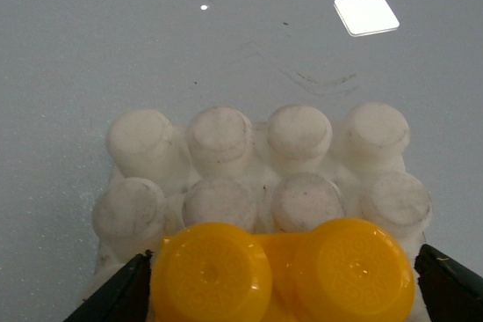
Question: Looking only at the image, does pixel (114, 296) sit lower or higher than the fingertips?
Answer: lower

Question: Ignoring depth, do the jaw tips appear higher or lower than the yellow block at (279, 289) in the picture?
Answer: higher

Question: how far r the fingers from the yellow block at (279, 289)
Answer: 16 mm

